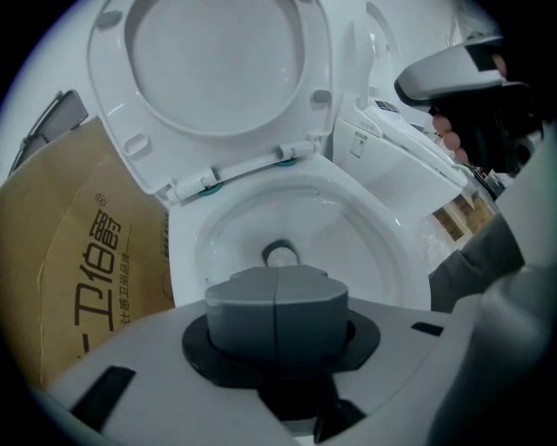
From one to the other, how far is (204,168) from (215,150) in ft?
0.12

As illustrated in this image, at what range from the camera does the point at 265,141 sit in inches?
8.21

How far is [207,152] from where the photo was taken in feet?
0.57

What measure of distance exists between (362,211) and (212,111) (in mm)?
285

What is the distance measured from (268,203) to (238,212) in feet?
0.22

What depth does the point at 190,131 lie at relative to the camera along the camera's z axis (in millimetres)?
133

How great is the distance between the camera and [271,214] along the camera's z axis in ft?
1.00

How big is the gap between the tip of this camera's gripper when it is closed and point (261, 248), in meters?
0.25

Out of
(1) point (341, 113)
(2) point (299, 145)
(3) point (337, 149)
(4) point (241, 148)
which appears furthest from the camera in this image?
(3) point (337, 149)

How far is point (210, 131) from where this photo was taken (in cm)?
15.1

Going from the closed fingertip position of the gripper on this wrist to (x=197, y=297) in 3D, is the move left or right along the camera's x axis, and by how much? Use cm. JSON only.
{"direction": "left", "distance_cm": 10.7}

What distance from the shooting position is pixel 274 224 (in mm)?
327

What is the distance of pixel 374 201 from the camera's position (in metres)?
0.20

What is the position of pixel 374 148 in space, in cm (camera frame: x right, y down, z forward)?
(37.8, -29.7, 40.8)

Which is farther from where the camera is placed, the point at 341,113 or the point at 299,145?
the point at 341,113

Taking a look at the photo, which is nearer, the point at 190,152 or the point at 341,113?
the point at 190,152

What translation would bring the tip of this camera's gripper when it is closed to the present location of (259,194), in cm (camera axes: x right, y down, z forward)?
(-4.4, -11.0, 14.0)

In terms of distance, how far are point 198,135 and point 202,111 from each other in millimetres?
36

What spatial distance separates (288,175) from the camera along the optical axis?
9.77 inches

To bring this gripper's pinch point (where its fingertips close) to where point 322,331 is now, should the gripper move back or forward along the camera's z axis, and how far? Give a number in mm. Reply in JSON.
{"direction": "back", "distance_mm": 61}

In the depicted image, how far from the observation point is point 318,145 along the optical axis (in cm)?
24.3

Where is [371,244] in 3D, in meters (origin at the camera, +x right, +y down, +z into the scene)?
(0.170, 0.038, 0.211)

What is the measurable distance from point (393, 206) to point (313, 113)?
1.867ft

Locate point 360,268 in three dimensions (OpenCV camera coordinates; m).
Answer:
(0.162, 0.088, 0.227)

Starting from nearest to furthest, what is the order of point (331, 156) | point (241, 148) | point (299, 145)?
point (241, 148) → point (299, 145) → point (331, 156)

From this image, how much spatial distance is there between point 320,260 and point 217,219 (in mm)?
250

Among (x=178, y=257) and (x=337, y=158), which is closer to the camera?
(x=178, y=257)
